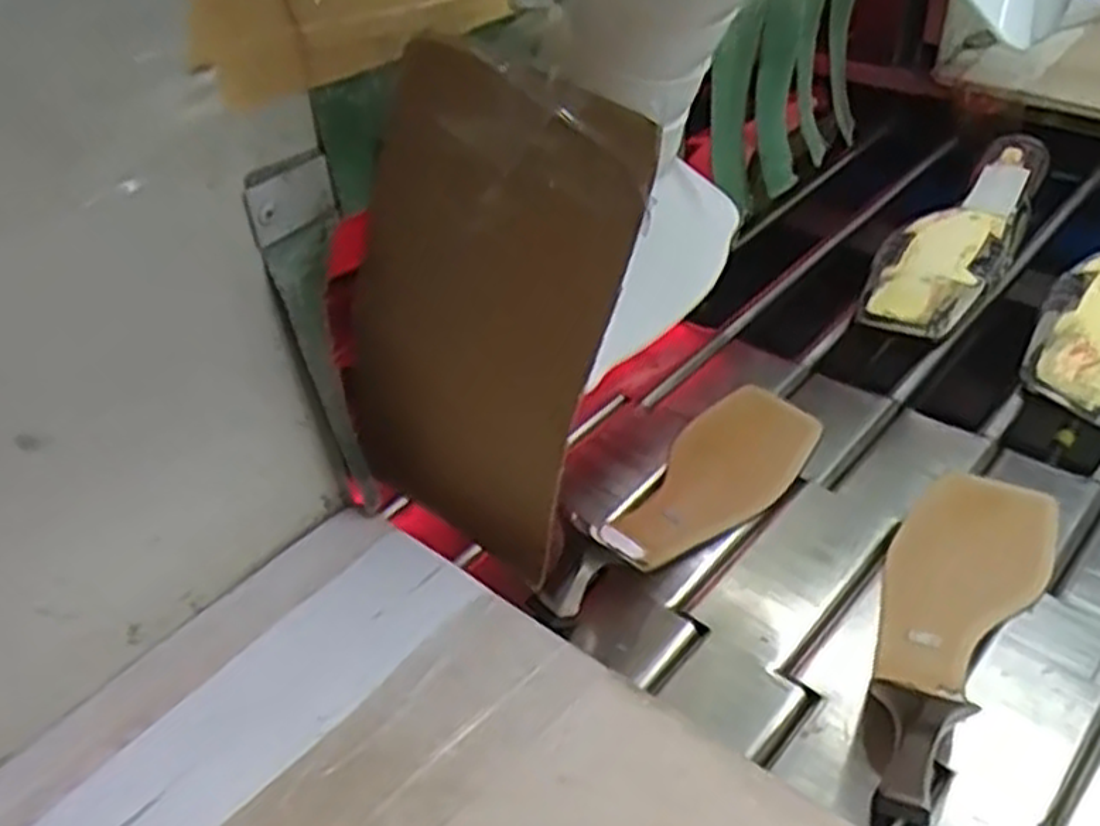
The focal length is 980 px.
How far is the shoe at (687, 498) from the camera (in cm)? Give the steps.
Opposite edges: (536, 613), (801, 409)
Real span parallel to the image plane ≈ 18.7 cm
Span in the image = √((801 - 536)² + (613 - 409)²) = 334 px
Depth = focal length · real span / span in the image = 980 · 18.7 / 334 = 54.9 cm
